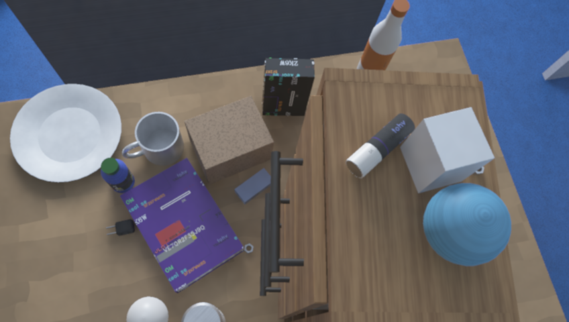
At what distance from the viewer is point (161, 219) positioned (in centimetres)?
88.0

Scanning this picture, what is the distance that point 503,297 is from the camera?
400 mm

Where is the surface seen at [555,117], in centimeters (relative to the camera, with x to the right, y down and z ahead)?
(110.6, -17.6, 192.4)

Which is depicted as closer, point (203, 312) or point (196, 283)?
point (203, 312)

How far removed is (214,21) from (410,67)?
65.1 centimetres

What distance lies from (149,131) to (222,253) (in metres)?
0.293

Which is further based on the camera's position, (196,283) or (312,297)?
(196,283)

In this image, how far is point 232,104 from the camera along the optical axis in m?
0.905

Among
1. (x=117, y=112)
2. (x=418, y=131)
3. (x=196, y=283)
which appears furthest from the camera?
(x=117, y=112)

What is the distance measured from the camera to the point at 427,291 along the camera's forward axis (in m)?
0.397

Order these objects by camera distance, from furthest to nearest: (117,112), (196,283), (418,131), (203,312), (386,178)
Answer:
1. (117,112)
2. (196,283)
3. (203,312)
4. (386,178)
5. (418,131)

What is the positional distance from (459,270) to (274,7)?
46.54 inches

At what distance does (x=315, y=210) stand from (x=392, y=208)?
6.9cm

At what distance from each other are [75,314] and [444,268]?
69.8 cm

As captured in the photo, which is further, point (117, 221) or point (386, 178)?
point (117, 221)

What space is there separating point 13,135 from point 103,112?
0.573 ft

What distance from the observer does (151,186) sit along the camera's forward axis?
90.1 centimetres

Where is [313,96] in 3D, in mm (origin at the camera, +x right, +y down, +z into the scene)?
(28, -64, 470)

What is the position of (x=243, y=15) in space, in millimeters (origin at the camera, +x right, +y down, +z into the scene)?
(-126, -442, 1438)

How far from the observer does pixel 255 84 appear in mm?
1031

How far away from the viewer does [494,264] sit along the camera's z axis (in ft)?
1.342

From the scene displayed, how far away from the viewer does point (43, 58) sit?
6.020 ft

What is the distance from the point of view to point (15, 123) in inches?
36.86
